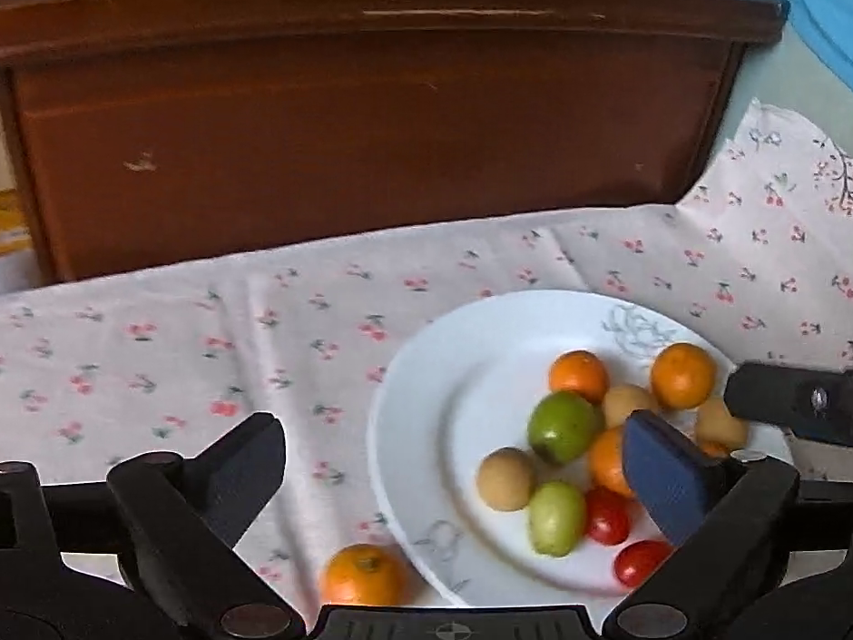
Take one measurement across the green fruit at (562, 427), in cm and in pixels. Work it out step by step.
True size ≈ 2.9 cm
Edge pixels: (535, 408), (588, 447)
Apparent size = √((588 - 535)² + (447 - 408)²) = 66 px
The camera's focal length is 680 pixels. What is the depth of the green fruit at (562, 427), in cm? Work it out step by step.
Depth = focal length · true size / apparent size = 680 · 2.9 / 66 = 29.9 cm
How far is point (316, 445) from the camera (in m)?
0.29
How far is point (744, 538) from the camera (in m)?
0.07
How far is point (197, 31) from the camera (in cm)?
27.4
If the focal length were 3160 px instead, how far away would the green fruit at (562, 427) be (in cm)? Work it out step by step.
Depth = focal length · true size / apparent size = 3160 · 2.9 / 66 = 138.8 cm
